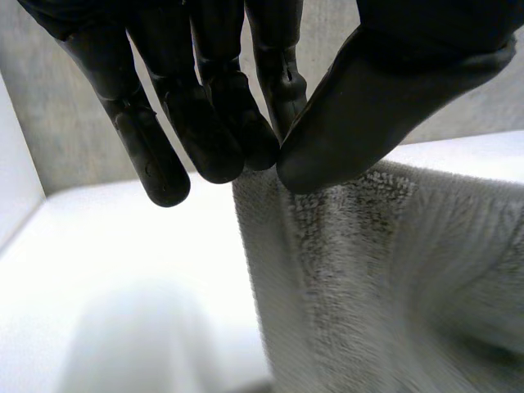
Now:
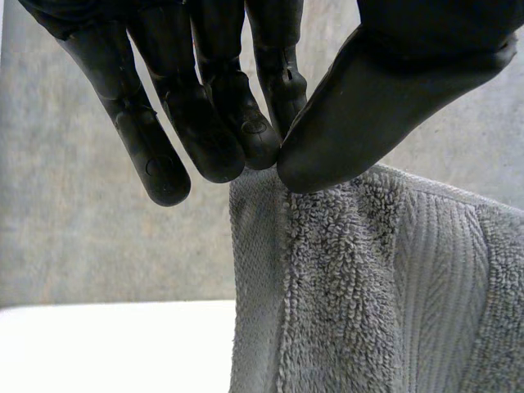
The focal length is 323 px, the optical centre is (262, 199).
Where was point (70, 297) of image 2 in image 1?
[114, 176]
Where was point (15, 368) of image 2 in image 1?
[84, 234]
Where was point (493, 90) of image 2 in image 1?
out of view
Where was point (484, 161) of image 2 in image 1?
out of view
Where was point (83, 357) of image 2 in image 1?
[138, 222]
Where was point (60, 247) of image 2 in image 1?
[89, 130]
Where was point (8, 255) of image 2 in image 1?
[46, 144]
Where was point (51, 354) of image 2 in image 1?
[110, 223]
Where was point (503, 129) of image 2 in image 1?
out of view
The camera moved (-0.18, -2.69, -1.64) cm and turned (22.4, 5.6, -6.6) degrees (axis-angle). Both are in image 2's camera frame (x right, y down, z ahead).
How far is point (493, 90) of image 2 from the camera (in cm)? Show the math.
Same point in image 1: out of view, so can't triangulate
Estimated depth ≈ 92.0 cm
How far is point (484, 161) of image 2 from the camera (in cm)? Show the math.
Same point in image 1: out of view, so can't triangulate
Estimated depth ≈ 93.3 cm
